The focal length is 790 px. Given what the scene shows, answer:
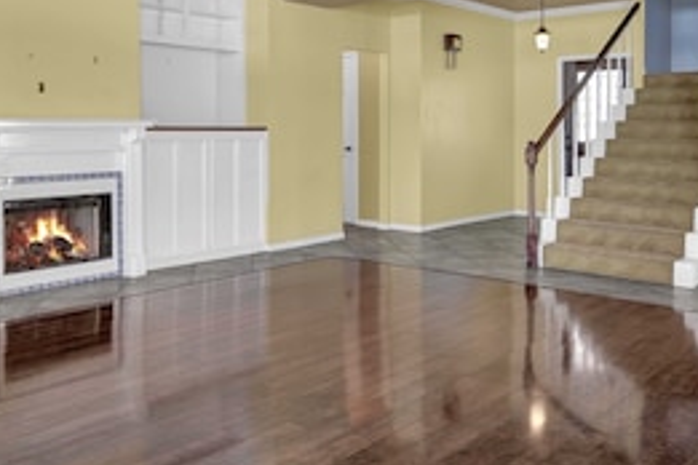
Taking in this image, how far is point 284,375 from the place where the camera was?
410cm

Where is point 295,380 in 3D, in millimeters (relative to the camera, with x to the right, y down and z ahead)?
(-290, 727, 4021)

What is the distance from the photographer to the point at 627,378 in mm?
4305

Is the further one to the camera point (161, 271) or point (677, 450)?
point (161, 271)

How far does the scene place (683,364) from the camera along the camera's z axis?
456 centimetres

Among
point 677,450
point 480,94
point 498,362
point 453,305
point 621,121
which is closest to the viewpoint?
point 677,450

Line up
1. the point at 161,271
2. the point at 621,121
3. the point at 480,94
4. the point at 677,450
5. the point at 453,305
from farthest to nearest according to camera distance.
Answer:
the point at 480,94 → the point at 621,121 → the point at 161,271 → the point at 453,305 → the point at 677,450

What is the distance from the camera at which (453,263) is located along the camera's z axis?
298 inches

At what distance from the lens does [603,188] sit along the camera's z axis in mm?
7887

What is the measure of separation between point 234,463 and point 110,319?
96.6 inches

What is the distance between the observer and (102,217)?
6.42m

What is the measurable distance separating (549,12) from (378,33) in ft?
9.51

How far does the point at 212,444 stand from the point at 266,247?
4927 millimetres

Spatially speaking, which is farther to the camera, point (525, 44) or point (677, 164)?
point (525, 44)

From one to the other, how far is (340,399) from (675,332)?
249 cm

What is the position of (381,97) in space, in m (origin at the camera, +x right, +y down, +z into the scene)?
(0.36, -1.70, 9.78)

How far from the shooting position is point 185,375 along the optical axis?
4053 mm

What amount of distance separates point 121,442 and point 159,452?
200mm

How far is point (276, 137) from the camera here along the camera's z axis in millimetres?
8128

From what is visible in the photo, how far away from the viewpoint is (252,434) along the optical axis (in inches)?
131

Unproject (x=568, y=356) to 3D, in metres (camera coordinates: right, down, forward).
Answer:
(1.18, 0.66, 4.66)

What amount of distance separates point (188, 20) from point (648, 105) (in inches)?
194

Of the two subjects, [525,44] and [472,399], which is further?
[525,44]
